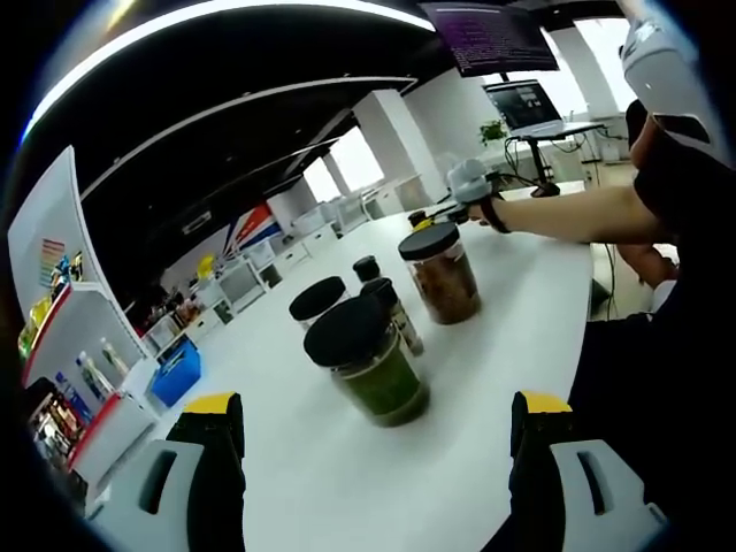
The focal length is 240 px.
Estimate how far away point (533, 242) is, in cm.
39.9
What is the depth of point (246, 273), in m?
2.179
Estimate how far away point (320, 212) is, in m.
2.764
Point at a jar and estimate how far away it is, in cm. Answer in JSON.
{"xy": [432, 252], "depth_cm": 28.4}
